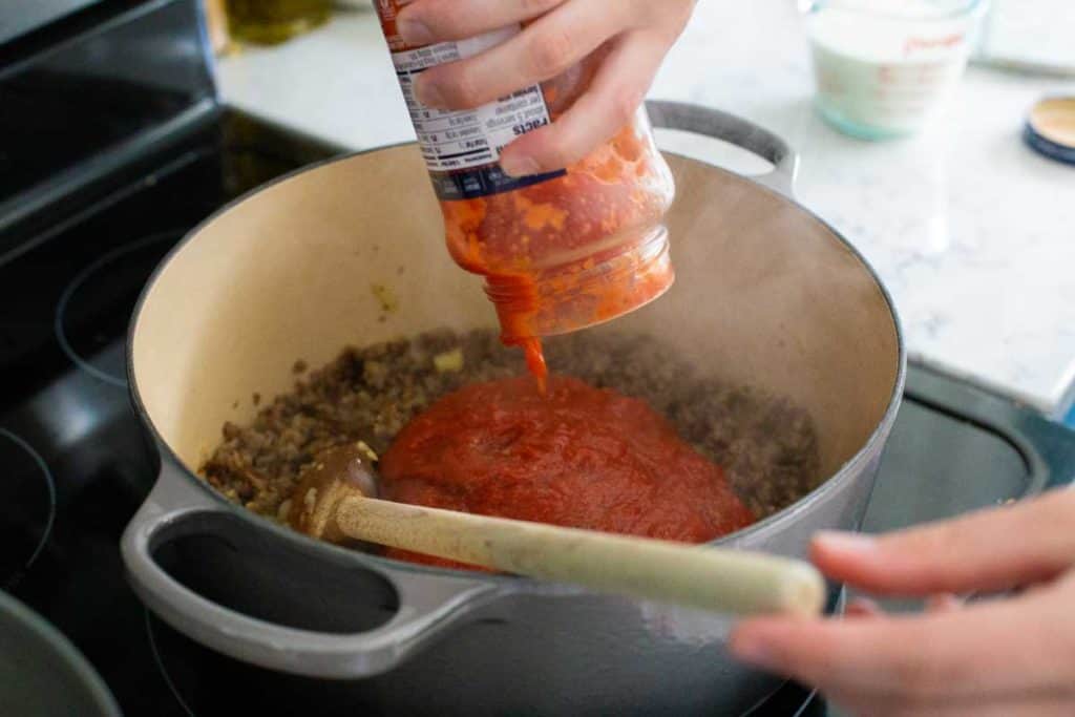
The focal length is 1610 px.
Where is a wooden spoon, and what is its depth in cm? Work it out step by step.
Pixel: (550, 548)
Edge pixels: (293, 497), (821, 599)
Size in pixels = √((821 − 293)² + (599 − 497)²) = 538 px
Actual size ≈ 17.3 cm
Distance from the camera = focal length × actual size / size in pixels = 1610 × 17.3 / 538 = 51.8 cm
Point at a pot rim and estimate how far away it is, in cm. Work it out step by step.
Pixel: (518, 583)
Edge pixels: (130, 395), (899, 405)
Size in pixels = √((899 − 130)² + (405 − 395)²) = 769 px
Actual size ≈ 27.1 cm
Distance from the camera = focal length × actual size / size in pixels = 1610 × 27.1 / 769 = 56.7 cm
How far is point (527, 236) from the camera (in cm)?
62.1
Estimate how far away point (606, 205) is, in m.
0.62
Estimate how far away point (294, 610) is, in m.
0.58
